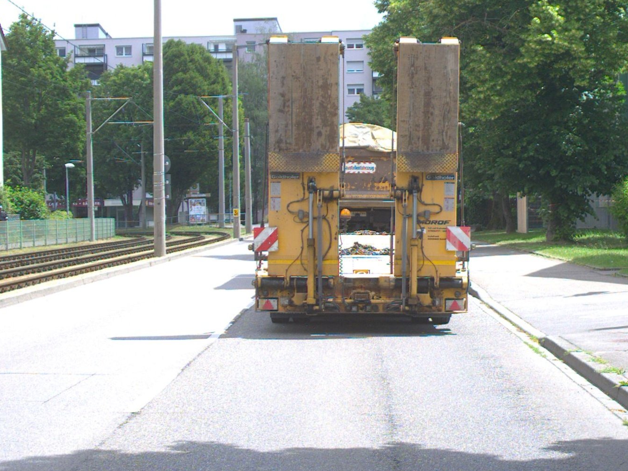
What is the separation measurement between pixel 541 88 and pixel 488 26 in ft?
8.45

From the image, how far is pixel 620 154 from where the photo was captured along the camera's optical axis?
50.0 meters

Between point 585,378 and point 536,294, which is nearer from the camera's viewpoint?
point 585,378

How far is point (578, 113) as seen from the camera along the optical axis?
50.4 m

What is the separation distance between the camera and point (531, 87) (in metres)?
49.3

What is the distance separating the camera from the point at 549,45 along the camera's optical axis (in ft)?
153

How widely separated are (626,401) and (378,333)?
275 inches

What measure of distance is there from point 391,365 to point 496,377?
1414 mm

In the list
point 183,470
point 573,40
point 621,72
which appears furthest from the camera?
point 621,72

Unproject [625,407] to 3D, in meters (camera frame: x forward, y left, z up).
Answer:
(12.29, -2.39, -1.31)

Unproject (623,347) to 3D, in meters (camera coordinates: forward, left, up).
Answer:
(16.28, -3.14, -1.12)

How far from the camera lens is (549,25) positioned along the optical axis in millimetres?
46980

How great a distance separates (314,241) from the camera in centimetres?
1853

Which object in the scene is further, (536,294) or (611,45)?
(611,45)

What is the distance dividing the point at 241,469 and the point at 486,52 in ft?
151

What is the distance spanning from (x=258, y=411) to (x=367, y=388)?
1707 millimetres

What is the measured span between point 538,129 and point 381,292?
1296 inches

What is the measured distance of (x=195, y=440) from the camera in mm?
10540

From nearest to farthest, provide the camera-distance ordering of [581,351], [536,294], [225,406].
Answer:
[225,406] → [581,351] → [536,294]

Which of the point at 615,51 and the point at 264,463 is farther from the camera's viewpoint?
the point at 615,51

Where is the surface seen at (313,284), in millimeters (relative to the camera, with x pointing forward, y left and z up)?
(18596, 3, -565)

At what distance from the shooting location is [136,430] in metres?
10.9

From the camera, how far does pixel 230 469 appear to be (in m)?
9.30
